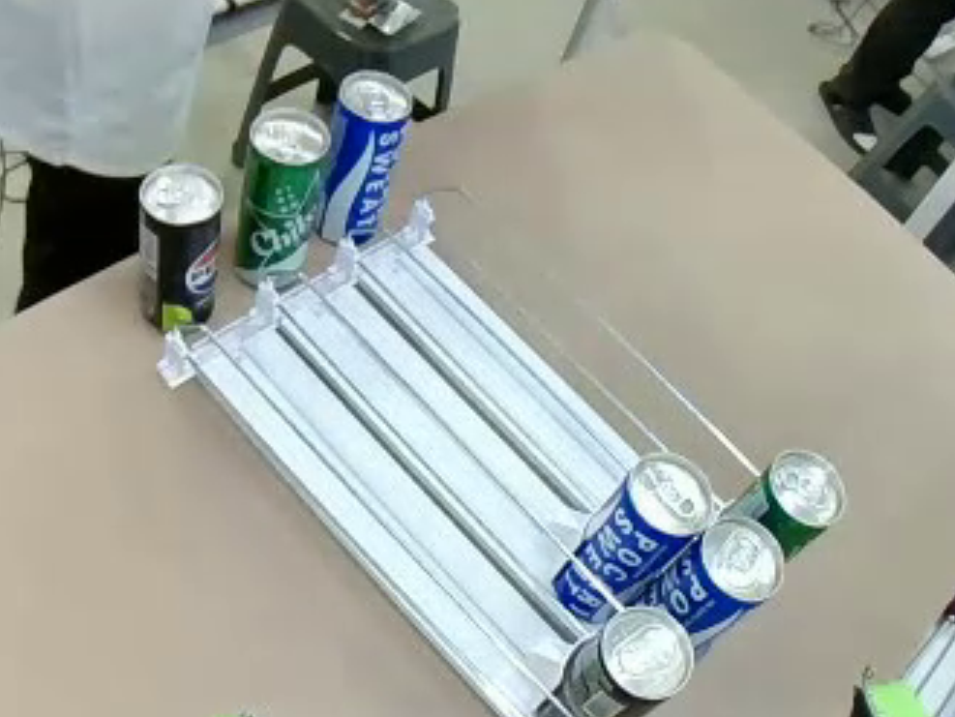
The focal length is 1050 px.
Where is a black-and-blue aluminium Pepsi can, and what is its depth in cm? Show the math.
Pixel: (660, 509)
Opposite edges: (602, 508), (662, 567)
Apparent size = √((662 − 602)² + (567 − 508)²) = 84 px
Actual size ≈ 4.8 cm
Depth = focal length × actual size ÷ apparent size = 1050 × 4.8 ÷ 84 = 60.0 cm
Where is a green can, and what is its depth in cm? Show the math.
Pixel: (793, 497)
Opposite edges: (763, 473), (822, 532)
Apparent size = √((822 − 763)² + (532 − 473)²) = 83 px
Actual size ≈ 5.0 cm
Depth = focal length × actual size ÷ apparent size = 1050 × 5.0 ÷ 83 = 63.3 cm
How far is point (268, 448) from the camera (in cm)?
67.4
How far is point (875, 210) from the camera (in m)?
1.020
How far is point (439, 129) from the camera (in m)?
0.884
